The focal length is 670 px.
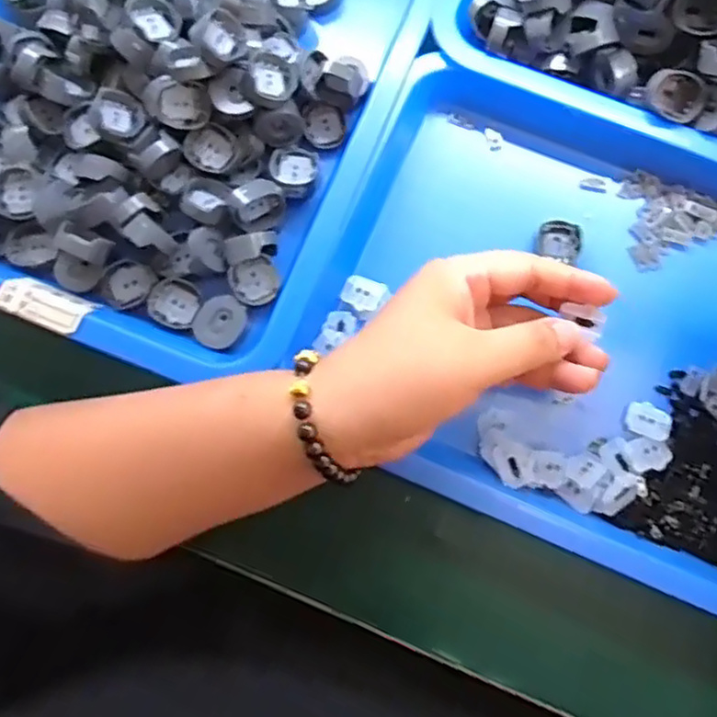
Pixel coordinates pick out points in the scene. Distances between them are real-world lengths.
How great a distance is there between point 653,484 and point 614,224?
0.14 m

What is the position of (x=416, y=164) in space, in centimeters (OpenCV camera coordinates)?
(3.4, -11.5, 37.5)

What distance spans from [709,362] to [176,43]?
33.6 cm

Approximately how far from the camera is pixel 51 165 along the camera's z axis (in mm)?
393

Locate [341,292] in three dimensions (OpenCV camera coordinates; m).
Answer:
(-0.008, -0.039, 0.371)

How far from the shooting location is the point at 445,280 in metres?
0.29

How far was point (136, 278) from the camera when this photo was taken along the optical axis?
14.90 inches

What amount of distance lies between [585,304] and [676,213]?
100 millimetres

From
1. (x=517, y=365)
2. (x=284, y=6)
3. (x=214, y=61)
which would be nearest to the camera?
(x=517, y=365)

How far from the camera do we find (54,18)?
385mm

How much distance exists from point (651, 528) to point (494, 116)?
0.24 meters

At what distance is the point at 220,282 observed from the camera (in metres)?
0.38

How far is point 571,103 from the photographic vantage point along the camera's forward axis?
1.157 ft

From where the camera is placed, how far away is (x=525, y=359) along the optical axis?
0.959ft

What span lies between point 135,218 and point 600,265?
0.836 ft

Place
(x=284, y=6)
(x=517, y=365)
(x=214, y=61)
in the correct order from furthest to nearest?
(x=284, y=6)
(x=214, y=61)
(x=517, y=365)

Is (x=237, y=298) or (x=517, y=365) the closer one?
(x=517, y=365)

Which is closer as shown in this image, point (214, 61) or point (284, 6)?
point (214, 61)

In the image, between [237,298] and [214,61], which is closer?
[214,61]

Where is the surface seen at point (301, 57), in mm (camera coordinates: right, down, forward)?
(-31, -165, 347)

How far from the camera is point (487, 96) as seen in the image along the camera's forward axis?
0.36m

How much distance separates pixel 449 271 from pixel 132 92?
0.685 ft

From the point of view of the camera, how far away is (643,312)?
1.177 ft
